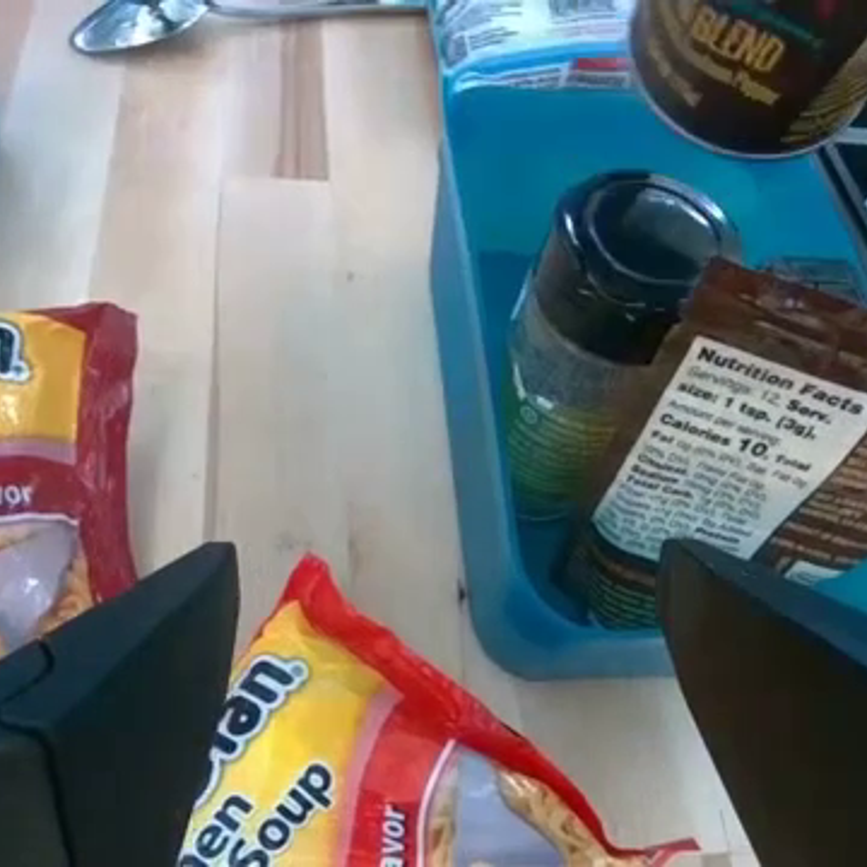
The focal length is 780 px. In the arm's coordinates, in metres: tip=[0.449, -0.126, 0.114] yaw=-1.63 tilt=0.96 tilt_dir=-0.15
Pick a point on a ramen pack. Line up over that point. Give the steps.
Ramen pack: pixel (386, 771)
Spot straight below the gripper: (392, 732)
Offset right in the image ≈ -0.002 m
Offset up in the image ≈ -0.008 m
Image right, in the arm's axes = (cos(yaw), sin(yaw)) = (cos(-1.63), sin(-1.63)) = (-0.059, -0.998)
Image up, in the arm's axes = (-sin(yaw), cos(yaw)) = (0.998, -0.059)
Move = offset right × image right + offset up × image up = -0.002 × (-0.059, -0.998) + (-0.008) × (0.998, -0.059) = (-0.008, 0.002) m
Target = tip + move = (0.449, -0.126) + (-0.008, 0.002) = (0.441, -0.124) m
Distance to move = √((-0.008)² + 0.002²) = 0.008 m
Lined up already (within 0.02 m)? 0.008 < 0.02, so yes
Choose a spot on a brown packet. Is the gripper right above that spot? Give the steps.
Brown packet: pixel (815, 446)
Spot straight below the gripper: (392, 732)
Offset right in the image ≈ 0.085 m
Offset up in the image ≈ 0.048 m
Image right, in the arm's axes = (cos(yaw), sin(yaw)) = (cos(-1.63), sin(-1.63)) = (-0.059, -0.998)
Image up, in the arm's axes = (-sin(yaw), cos(yaw)) = (0.998, -0.059)
Move = offset right × image right + offset up × image up = 0.085 × (-0.059, -0.998) + 0.048 × (0.998, -0.059) = (0.043, -0.088) m
Target = tip + move = (0.449, -0.126) + (0.043, -0.088) = (0.492, -0.214) m
Distance to move = √(0.043² + (-0.088)²) = 0.098 m
Lined up (within 0.02 m)? 0.098 ≥ 0.02, so no
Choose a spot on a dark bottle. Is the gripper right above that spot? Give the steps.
Dark bottle: pixel (608, 328)
Spot straight below the gripper: (392, 732)
Offset right in the image ≈ 0.043 m
Offset up in the image ≈ 0.076 m
Image right, in the arm's axes = (cos(yaw), sin(yaw)) = (cos(-1.63), sin(-1.63)) = (-0.059, -0.998)
Image up, in the arm's axes = (-sin(yaw), cos(yaw)) = (0.998, -0.059)
Move = offset right × image right + offset up × image up = 0.043 × (-0.059, -0.998) + 0.076 × (0.998, -0.059) = (0.073, -0.047) m
Target = tip + move = (0.449, -0.126) + (0.073, -0.047) = (0.522, -0.173) m
Distance to move = √(0.073² + (-0.047)²) = 0.087 m
Lined up (within 0.02 m)? 0.087 ≥ 0.02, so no
